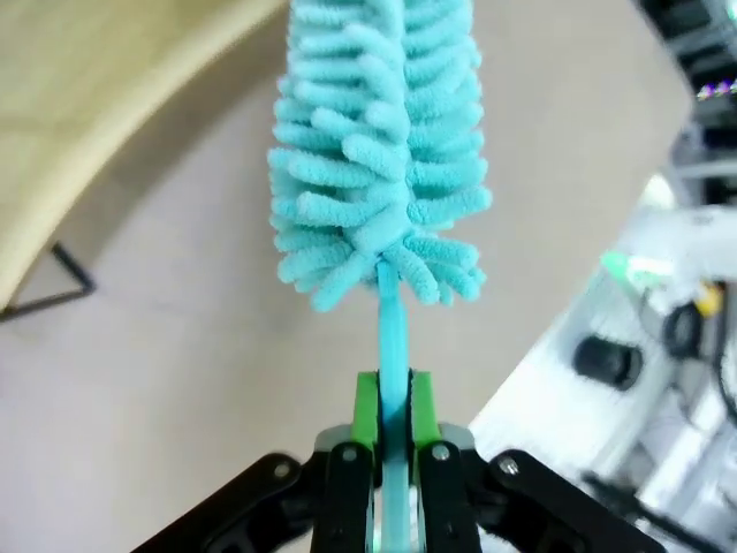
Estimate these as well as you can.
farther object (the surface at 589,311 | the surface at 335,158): the surface at 589,311
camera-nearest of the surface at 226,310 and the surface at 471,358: the surface at 226,310
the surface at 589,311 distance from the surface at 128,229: 66.8 centimetres
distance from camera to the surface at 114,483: 33.7 centimetres
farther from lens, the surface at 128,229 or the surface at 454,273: the surface at 128,229
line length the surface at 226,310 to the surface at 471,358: 25.0 centimetres
